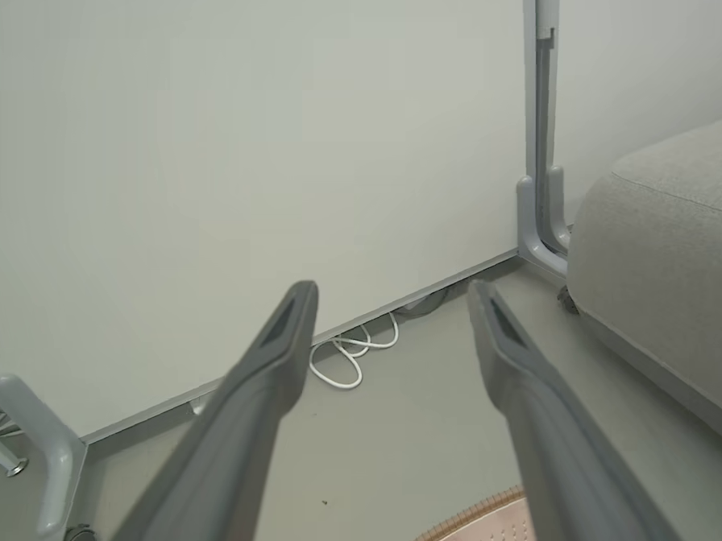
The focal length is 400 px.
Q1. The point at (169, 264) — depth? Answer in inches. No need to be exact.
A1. Roughly 25 in from the viewpoint.

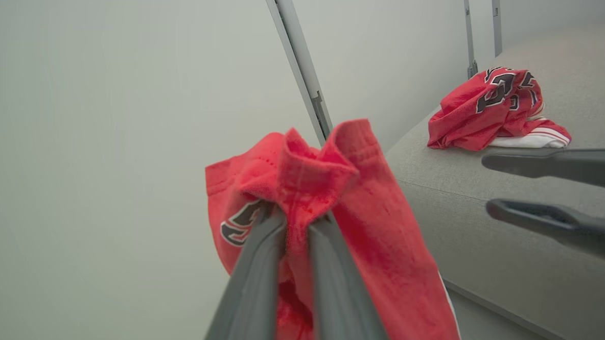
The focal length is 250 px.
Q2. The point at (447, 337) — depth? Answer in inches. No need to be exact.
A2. Roughly 6 in from the viewpoint.

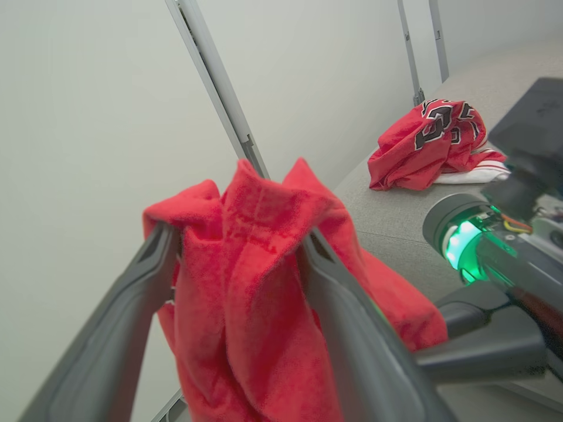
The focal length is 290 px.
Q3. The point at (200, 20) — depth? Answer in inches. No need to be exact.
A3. Roughly 26 in from the viewpoint.

